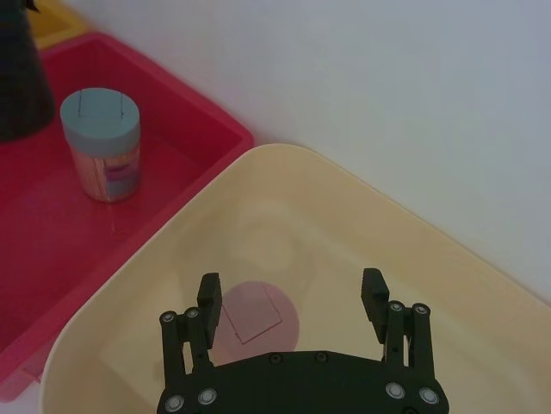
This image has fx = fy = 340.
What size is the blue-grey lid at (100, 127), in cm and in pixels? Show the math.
True size ≈ 4.9 cm
Edge pixels: (100, 89), (100, 157)
Size in the image = 157 - 89 = 68 px
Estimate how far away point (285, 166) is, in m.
0.285
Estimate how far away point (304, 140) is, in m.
0.278
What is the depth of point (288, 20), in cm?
22.3
